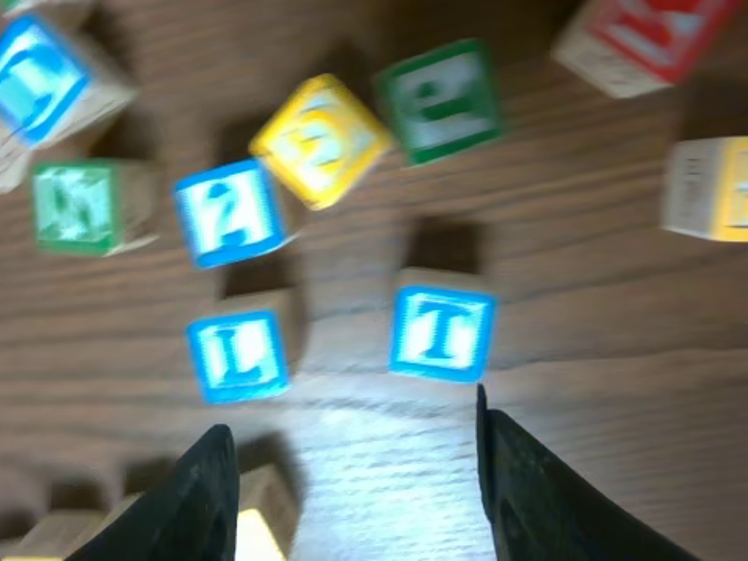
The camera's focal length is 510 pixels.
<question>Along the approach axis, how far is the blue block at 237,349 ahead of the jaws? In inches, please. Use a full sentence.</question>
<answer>Along where the gripper points, the separation between its tips and the blue block at 237,349 is 3.0 inches.</answer>
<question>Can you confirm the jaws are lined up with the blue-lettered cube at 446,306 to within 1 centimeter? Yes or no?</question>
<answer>No</answer>
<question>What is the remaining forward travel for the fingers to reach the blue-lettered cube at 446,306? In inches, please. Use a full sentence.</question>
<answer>The fingertips would draw level with the blue-lettered cube at 446,306 after a forward move of 2.8 inches.</answer>
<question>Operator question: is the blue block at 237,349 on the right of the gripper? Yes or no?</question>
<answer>No</answer>
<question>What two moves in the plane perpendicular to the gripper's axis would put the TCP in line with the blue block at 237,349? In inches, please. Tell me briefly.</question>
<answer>Move 1.5 inches to the left and 0.9 inches down.</answer>
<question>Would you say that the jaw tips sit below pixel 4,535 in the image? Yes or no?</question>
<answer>No.</answer>
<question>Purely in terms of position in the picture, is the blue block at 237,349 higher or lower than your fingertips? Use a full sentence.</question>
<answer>In the picture, the blue block at 237,349 appears higher than the fingertips.</answer>
